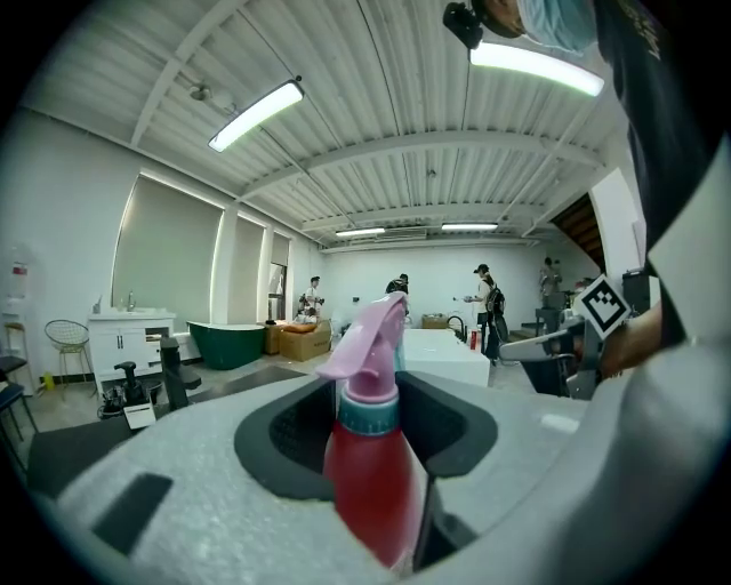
**I need to know which is nearer the camera, the spot at pixel 458,339 or the spot at pixel 224,264.**
the spot at pixel 458,339

**depth of the spot at pixel 206,266**
about 2.24 meters

**Of the spot at pixel 258,367 and the spot at pixel 386,152, which is a longer way from the camera?**
the spot at pixel 258,367

